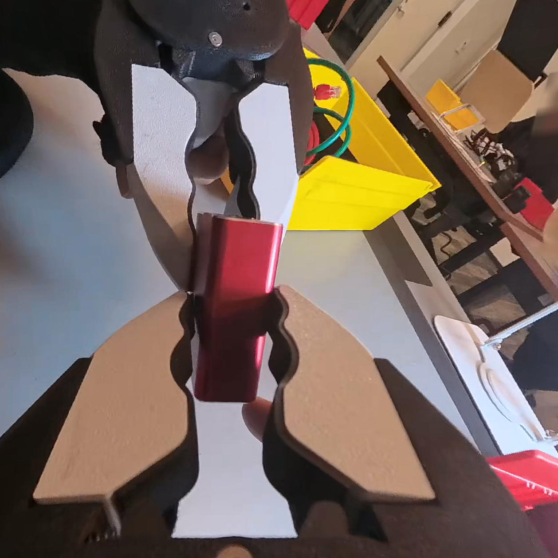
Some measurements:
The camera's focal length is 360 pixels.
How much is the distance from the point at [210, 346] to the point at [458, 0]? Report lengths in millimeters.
approx 6032 mm
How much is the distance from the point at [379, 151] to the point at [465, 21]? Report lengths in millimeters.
approx 5239 mm
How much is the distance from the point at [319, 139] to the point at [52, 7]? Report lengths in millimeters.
approx 302 mm
